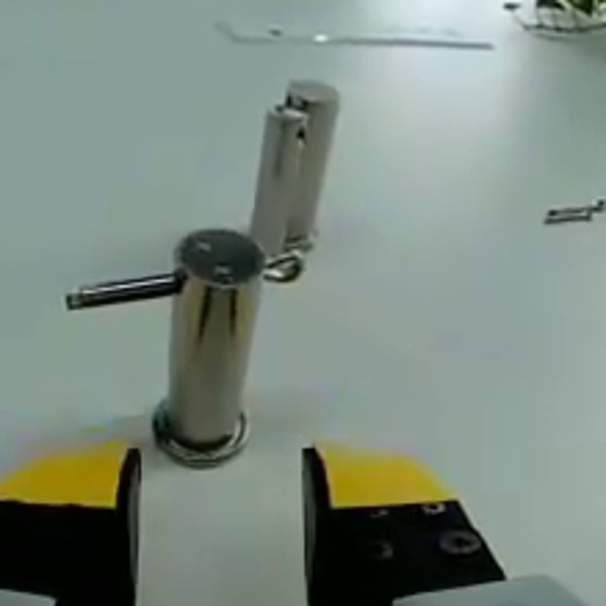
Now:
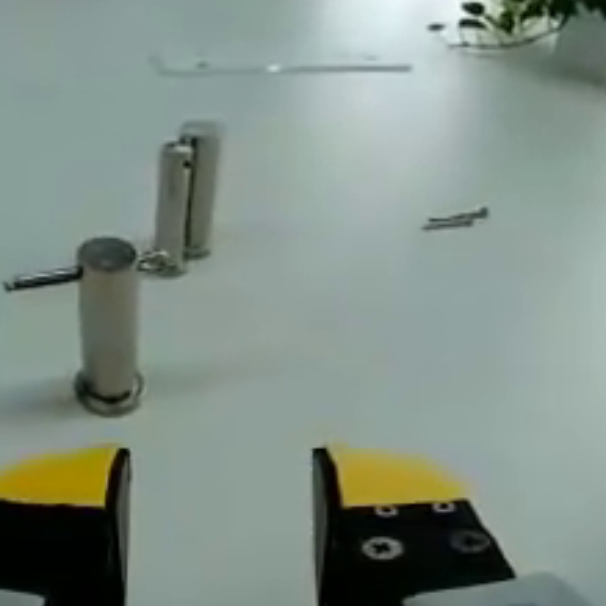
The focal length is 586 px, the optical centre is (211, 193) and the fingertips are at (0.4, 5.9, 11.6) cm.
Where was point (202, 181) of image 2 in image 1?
[311, 156]
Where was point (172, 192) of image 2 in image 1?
[279, 168]
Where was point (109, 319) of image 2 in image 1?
[214, 346]
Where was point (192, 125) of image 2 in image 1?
[300, 86]
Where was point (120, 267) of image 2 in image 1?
[240, 274]
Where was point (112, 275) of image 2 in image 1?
[226, 286]
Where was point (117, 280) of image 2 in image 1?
[234, 292]
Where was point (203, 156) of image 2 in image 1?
[315, 124]
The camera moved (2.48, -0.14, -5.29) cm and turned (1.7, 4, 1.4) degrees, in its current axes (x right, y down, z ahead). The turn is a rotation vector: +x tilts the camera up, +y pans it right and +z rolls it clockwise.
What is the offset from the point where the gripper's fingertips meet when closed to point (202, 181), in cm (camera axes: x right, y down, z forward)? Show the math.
Match in image 1: (311, 156)
Lens distortion: small
Corrected for the turn = (311, 156) rotated by (-1.7, -4, -1.4) degrees = (269, 172)
Parallax in x = 269 - 202 = 67 px
Pixels from centre = 269 - 211 = 58 px
Depth = (focal length × move right - pixels from centre × move ahead) / parallax = (586 × 2.48 - 58 × (-5.29)) / 67 = (1453.28 - (-306.82)) / 67 = 1760.1 / 67 = 26.3 cm
Right of the camera = (x - centre x) × depth / focal length = (202 - 211) × 26.3 / 586 = -0.4 cm
Down from the camera = (y - centre y) × depth / focal length = (181 - 193) × 26.3 / 586 = -0.5 cm
From the fingertips = (right, down, depth) - fingertips = (-0.4, -0.5, 26.3) - (0.4, 5.9, 11.6) = (-0.8, -6.4, 14.7) cm
Between the fingers? no
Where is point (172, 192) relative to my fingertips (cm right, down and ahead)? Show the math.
Match in image 1: (279, 168)
Lens distortion: small
Corrected for the turn = (279, 168) rotated by (-1.7, -4, -1.4) degrees = (237, 184)
Parallax in x = 237 - 172 = 65 px
Pixels from centre = 237 - 211 = 26 px
Depth = (focal length × move right - pixels from centre × move ahead) / parallax = (586 × 2.48 - 26 × (-5.29)) / 65 = (1453.28 - (-137.54)) / 65 = 1590.82 / 65 = 24.5 cm
Right of the camera = (x - centre x) × depth / focal length = (172 - 211) × 24.5 / 586 = -1.6 cm
Down from the camera = (y - centre y) × depth / focal length = (192 - 193) × 24.5 / 586 = 0.0 cm
From the fingertips = (right, down, depth) - fingertips = (-1.6, 0.0, 24.5) - (0.4, 5.9, 11.6) = (-2.0, -5.9, 12.9) cm
Between the fingers? no
